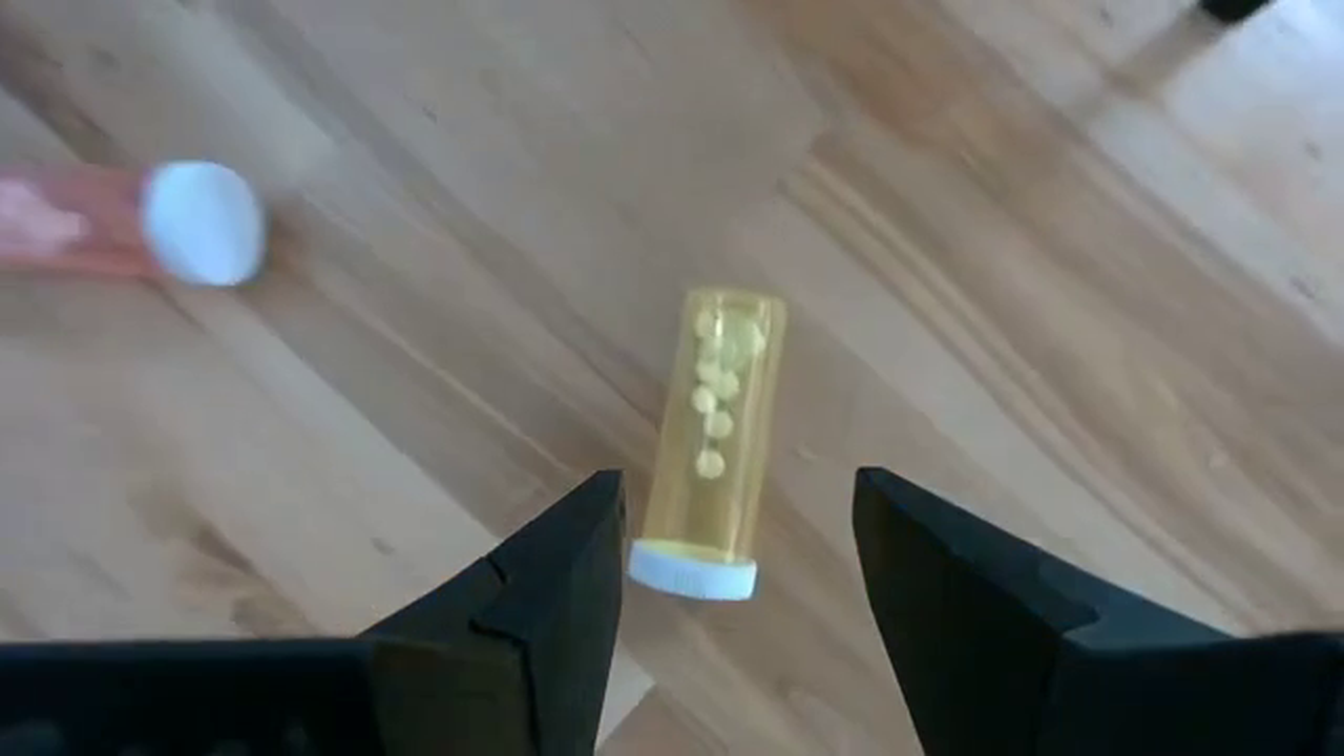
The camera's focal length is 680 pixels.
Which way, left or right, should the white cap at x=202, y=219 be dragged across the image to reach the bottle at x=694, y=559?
right
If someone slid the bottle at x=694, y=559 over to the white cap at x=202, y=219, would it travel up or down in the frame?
up
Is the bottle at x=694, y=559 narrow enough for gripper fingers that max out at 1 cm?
no
